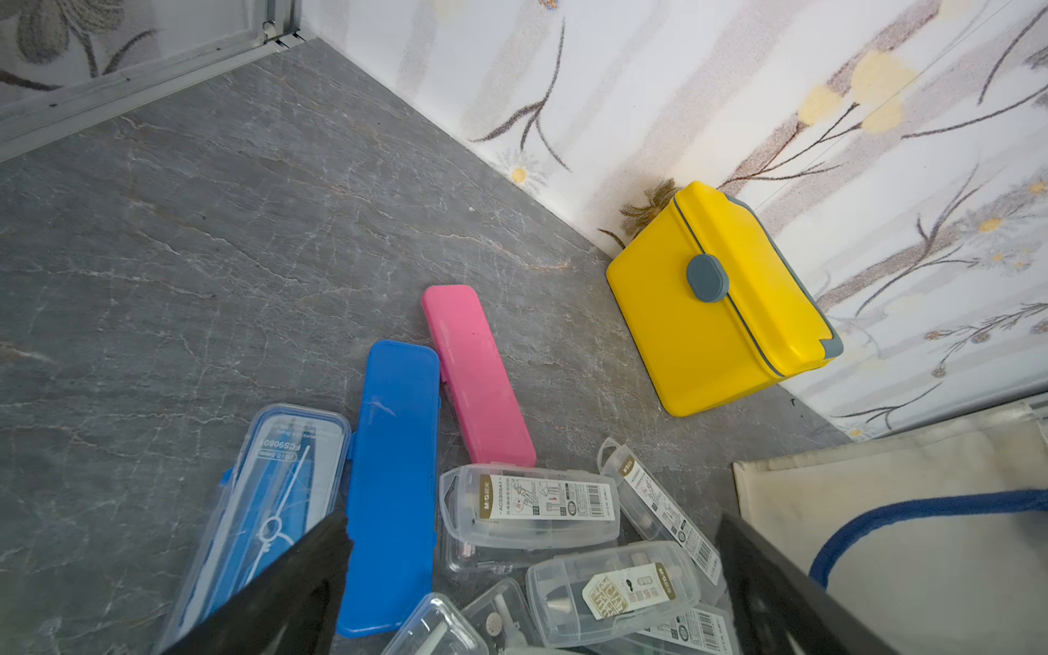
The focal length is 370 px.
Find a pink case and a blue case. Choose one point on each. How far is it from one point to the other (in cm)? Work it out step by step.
Pink case: at (496, 438), depth ≈ 26.8 cm
Blue case: at (391, 503), depth ≈ 21.1 cm
Gap in the image plane ≈ 5.8 cm
Depth gap = 26.8 - 21.1 = 5.7 cm
Straight-line distance = √(gap in the image plane² + depth gap²) = √(5.8² + 5.7²) = 8.1 cm
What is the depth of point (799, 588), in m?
0.07
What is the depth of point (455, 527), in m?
0.21
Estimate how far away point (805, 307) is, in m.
0.38
